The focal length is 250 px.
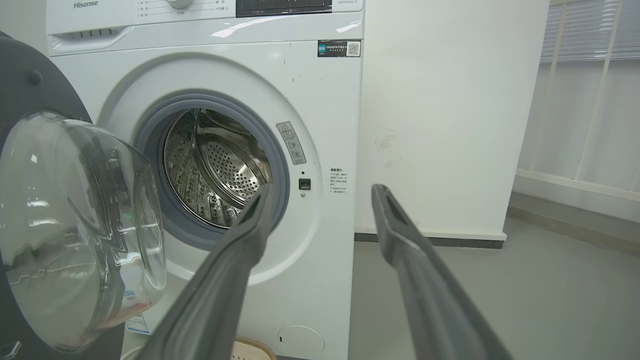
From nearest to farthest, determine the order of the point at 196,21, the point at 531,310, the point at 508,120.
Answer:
the point at 196,21
the point at 531,310
the point at 508,120

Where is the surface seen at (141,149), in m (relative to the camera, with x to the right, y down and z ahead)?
(-0.358, -0.056, 0.498)

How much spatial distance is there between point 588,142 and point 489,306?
1056 millimetres

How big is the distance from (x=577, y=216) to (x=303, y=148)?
162.8 cm

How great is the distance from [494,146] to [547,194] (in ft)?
2.443

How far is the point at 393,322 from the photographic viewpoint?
739mm

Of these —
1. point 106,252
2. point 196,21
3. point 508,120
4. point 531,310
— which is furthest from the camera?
point 508,120

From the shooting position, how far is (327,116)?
41.6 cm

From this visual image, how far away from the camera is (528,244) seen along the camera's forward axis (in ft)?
3.622

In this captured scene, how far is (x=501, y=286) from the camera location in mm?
867

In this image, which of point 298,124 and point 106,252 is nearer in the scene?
point 106,252

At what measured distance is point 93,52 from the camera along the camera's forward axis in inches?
17.13

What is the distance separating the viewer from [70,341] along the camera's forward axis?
0.252 meters

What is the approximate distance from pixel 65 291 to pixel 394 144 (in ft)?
3.247

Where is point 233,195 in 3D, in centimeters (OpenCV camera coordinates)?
(-30.9, 7.0, 90.5)

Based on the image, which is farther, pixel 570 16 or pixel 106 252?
pixel 570 16

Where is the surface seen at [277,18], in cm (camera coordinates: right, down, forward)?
(-6.3, -25.0, 38.6)

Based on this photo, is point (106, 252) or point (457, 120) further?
point (457, 120)

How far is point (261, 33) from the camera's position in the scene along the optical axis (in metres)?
0.394

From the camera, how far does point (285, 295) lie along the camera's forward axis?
546 mm

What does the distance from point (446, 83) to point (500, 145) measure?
335 millimetres

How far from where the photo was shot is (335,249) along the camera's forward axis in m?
0.494
